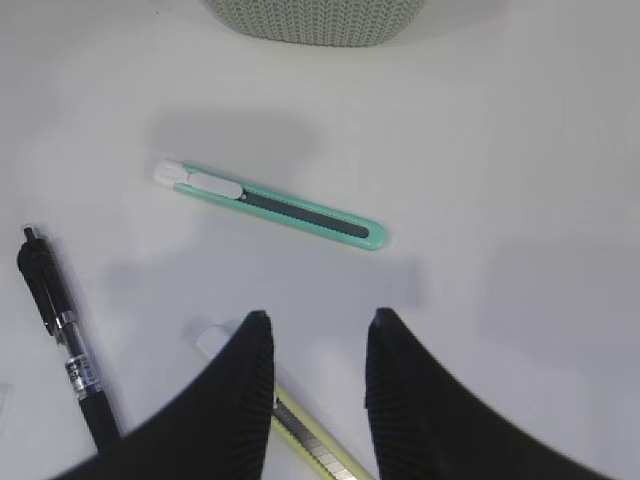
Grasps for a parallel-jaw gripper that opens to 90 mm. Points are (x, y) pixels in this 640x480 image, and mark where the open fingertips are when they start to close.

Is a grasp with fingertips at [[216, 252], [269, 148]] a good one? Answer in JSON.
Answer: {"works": true}

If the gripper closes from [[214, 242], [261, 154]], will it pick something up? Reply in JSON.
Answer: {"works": true}

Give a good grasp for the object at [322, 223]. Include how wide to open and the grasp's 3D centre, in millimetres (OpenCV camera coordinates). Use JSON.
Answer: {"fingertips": [[258, 239], [282, 175]], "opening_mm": 38, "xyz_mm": [-28, -8, 267]}

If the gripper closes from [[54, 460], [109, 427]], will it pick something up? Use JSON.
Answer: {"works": false, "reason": "finger_hits_object"}

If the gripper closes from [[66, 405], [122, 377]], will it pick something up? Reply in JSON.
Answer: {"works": true}

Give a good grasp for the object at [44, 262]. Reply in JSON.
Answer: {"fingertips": [[7, 345], [118, 304]]}

